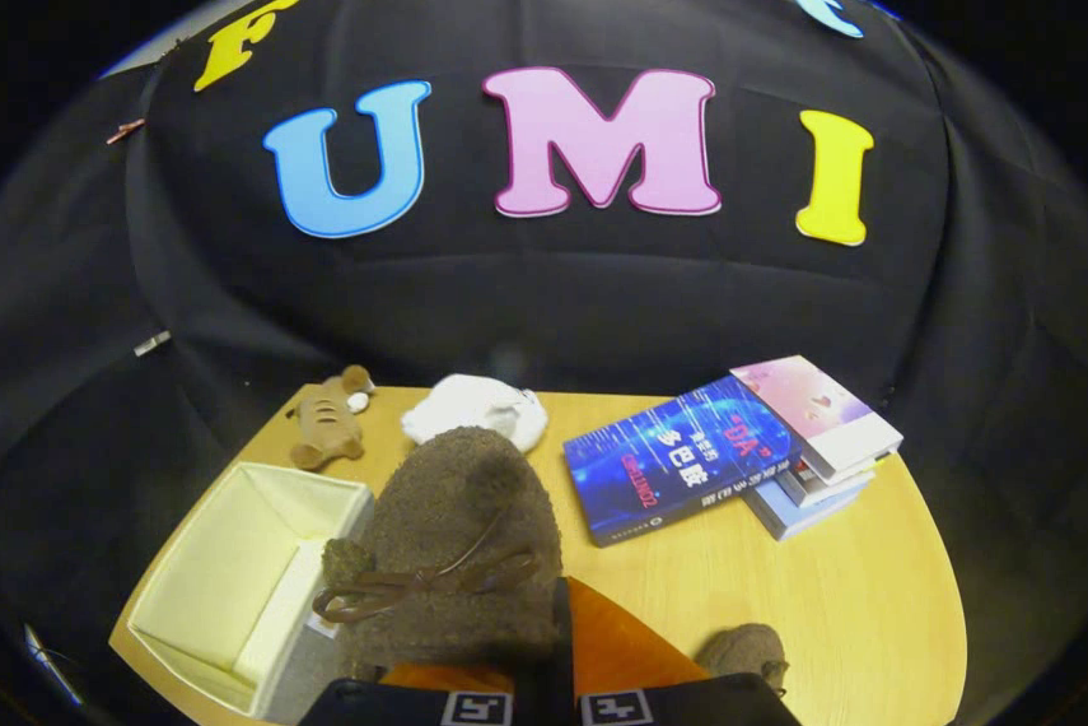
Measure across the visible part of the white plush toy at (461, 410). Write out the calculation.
Real size ≈ 17.8 cm
Edge pixels: (415, 407), (547, 417)
Size in pixels = √((547 - 415)² + (417 - 407)²) = 132 px
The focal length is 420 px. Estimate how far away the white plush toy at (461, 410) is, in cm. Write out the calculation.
Distance = focal length × real size / size in pixels = 420 × 17.8 / 132 = 56.6 cm
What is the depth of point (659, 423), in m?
0.527
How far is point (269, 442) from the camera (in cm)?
67.5
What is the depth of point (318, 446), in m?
0.575
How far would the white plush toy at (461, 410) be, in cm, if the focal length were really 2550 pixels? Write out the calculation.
Distance = focal length × real size / size in pixels = 2550 × 17.8 / 132 = 343.9 cm
